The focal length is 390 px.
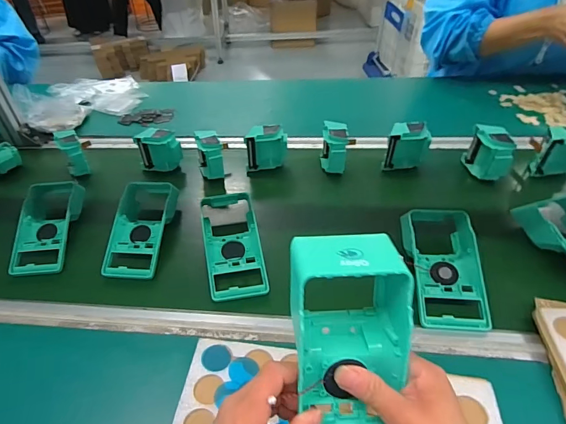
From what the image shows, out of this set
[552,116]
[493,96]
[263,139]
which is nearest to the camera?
[263,139]

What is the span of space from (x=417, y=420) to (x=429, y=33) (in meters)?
1.030

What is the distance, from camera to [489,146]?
71.1cm

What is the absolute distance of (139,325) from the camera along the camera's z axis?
48.7 centimetres

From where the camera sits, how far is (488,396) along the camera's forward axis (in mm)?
422

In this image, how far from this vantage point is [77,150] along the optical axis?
732 mm

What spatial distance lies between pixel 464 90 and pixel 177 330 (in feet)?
3.039

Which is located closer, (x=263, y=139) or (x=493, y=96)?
(x=263, y=139)

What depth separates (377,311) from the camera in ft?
1.061

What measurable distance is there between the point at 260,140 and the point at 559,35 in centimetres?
65.7

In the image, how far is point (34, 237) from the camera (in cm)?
60.8

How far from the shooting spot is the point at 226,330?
0.485 m

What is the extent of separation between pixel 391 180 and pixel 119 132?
0.617 m

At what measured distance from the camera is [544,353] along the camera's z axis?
1.557 feet

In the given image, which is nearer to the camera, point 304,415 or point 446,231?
point 304,415

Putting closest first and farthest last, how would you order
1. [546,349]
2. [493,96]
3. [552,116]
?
[546,349] < [552,116] < [493,96]

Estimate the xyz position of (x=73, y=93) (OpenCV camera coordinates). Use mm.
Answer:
(-547, -306, 977)

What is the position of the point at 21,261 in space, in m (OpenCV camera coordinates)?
(-0.419, 0.080, 0.567)

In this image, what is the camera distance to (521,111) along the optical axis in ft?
3.137

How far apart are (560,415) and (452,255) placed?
227mm

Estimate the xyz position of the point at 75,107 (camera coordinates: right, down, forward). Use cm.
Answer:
(-52.0, -25.8, 93.3)

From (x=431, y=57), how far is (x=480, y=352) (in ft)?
2.708

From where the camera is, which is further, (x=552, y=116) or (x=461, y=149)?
(x=552, y=116)
